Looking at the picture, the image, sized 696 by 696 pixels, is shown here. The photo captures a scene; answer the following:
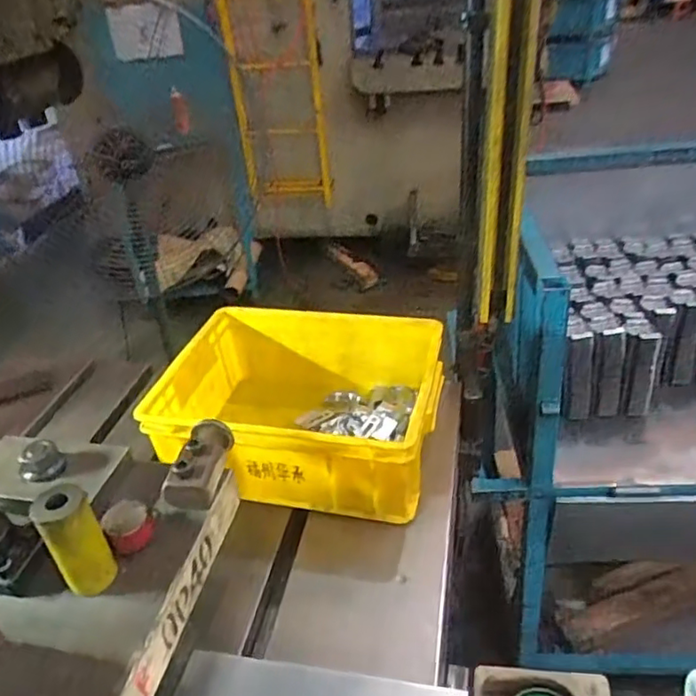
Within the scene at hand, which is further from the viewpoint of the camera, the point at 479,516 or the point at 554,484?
the point at 479,516

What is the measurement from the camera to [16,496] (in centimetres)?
59.3

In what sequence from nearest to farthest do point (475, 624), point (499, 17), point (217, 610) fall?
1. point (217, 610)
2. point (499, 17)
3. point (475, 624)

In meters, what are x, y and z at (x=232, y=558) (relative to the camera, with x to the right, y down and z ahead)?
(-0.130, 0.236, 0.677)

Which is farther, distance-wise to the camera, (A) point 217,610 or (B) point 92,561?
(A) point 217,610

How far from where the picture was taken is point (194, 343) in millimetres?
862

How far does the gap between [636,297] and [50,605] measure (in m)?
1.243

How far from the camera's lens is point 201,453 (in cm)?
59.2

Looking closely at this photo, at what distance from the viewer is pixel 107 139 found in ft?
5.506

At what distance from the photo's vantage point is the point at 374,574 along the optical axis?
25.85 inches

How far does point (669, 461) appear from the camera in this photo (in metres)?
1.131

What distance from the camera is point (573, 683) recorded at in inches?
26.40

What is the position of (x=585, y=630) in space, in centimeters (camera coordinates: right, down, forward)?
(56.0, 66.6, 142.5)

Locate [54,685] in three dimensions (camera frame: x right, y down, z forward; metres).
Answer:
(-0.219, 0.252, 0.452)

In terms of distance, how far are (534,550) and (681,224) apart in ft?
3.039

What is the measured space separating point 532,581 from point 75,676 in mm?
1031

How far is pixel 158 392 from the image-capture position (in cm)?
79.3

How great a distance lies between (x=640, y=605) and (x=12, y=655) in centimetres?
143.2

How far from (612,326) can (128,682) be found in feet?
3.425

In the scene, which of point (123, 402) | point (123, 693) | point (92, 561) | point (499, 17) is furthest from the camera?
point (123, 402)

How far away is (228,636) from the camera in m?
0.690

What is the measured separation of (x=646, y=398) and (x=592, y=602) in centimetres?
61.1
